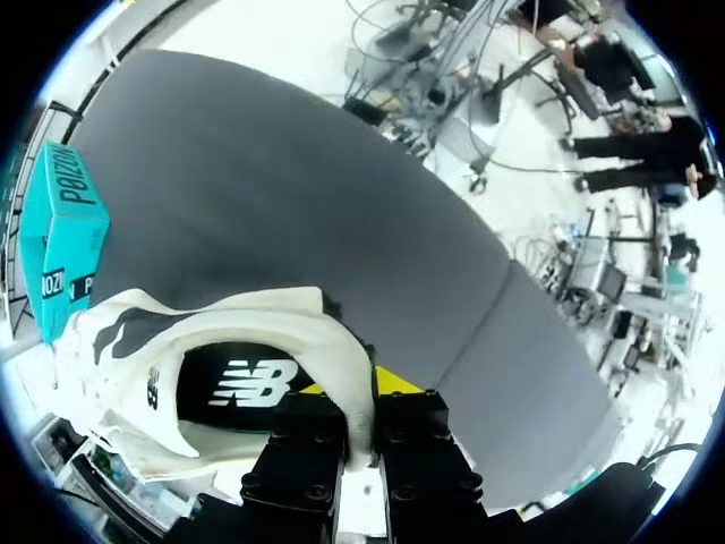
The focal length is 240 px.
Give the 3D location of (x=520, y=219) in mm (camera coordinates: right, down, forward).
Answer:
(949, -356, 1194)

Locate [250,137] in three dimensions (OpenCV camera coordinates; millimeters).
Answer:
(-167, -208, 282)

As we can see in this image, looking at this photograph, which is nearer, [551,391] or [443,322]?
[443,322]

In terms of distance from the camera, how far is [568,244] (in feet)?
4.03

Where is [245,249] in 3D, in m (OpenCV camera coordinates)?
(-0.163, -0.039, 0.301)

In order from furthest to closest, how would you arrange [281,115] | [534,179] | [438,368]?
[534,179] → [438,368] → [281,115]

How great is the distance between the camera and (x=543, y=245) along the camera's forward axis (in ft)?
4.07

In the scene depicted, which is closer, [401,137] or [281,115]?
[281,115]

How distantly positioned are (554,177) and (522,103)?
599 mm

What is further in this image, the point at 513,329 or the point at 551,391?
the point at 551,391

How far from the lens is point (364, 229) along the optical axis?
321 millimetres

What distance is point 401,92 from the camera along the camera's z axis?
0.87 metres

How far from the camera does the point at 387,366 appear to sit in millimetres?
347

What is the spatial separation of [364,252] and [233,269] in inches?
7.30

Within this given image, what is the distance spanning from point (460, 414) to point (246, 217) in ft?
1.64

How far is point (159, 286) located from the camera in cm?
28.3

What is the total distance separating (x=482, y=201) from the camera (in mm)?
1139

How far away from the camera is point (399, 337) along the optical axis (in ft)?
1.13

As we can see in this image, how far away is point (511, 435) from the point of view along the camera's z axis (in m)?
0.42

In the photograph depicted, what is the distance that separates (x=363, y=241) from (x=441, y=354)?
21.6 cm

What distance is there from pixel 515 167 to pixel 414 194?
4.355 ft

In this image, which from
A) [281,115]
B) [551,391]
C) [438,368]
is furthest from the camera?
[551,391]

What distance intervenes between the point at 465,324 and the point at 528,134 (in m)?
1.65
